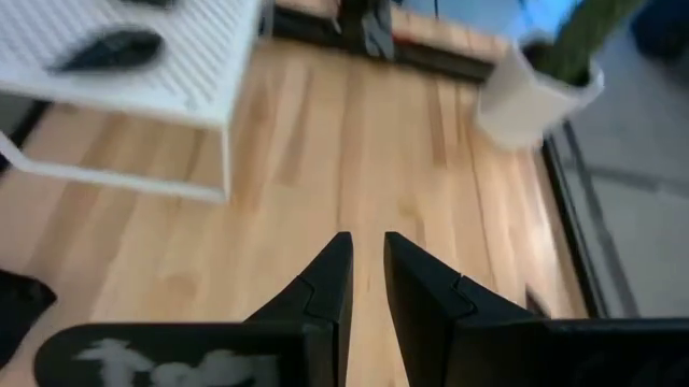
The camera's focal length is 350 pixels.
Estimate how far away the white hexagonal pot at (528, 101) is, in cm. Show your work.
Real size ≈ 12.3 cm
Edges: (495, 68), (564, 117)
Size in pixels = √((564 − 495)² + (117 − 68)²) = 85 px
Depth = focal length × real size / size in pixels = 350 × 12.3 / 85 = 50.6 cm
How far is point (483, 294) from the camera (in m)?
0.067
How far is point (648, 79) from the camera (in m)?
2.565
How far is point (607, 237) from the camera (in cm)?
168.5
